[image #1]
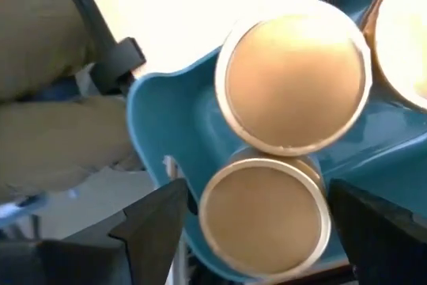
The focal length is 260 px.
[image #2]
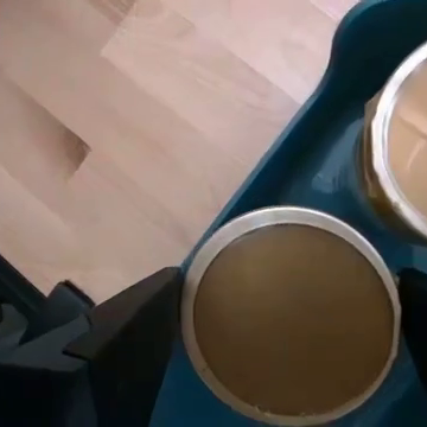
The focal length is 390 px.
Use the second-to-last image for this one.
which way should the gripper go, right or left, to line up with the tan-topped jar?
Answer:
Right.
